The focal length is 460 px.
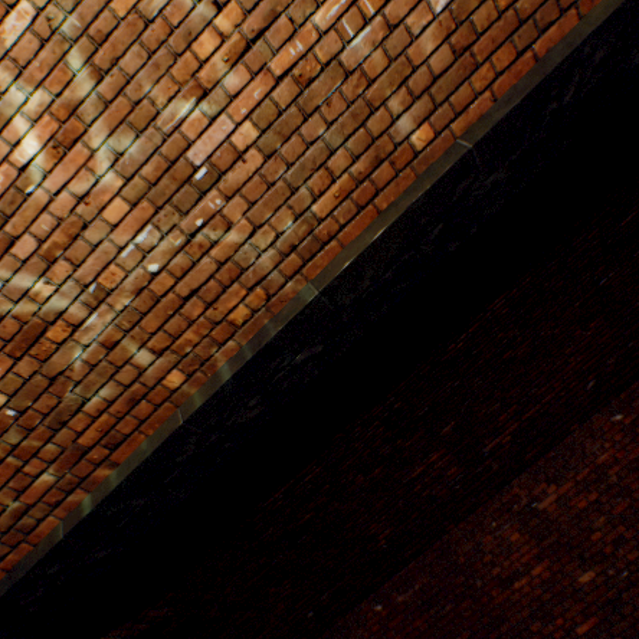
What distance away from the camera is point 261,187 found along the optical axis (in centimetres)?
274

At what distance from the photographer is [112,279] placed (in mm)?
2722

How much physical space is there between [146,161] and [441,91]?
1709mm

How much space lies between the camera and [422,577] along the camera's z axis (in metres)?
6.20

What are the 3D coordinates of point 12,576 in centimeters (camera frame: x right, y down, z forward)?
(-227, 191, 328)

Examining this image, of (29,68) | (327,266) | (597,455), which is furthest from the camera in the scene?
(597,455)

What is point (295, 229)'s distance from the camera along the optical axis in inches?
114

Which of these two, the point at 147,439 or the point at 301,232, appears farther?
the point at 147,439

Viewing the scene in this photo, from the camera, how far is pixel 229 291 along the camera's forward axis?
115 inches

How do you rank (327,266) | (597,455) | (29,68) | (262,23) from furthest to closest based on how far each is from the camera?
1. (597,455)
2. (327,266)
3. (262,23)
4. (29,68)

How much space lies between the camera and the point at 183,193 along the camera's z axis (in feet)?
8.67

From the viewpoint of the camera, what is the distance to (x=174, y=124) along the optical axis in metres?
2.50

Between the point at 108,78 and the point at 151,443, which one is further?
the point at 151,443

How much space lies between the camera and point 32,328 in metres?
2.71

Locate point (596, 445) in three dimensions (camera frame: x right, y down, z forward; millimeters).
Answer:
(3654, 1677, 5879)

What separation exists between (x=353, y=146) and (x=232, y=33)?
0.83 meters

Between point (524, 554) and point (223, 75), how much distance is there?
619cm

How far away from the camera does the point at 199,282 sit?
2861 millimetres

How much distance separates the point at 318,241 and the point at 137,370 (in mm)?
1433

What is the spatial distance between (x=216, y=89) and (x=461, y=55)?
1.39 m

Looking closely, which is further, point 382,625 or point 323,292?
point 382,625

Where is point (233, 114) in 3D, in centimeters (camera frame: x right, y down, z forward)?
(-45, -107, 256)

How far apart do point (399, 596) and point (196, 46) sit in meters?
6.78
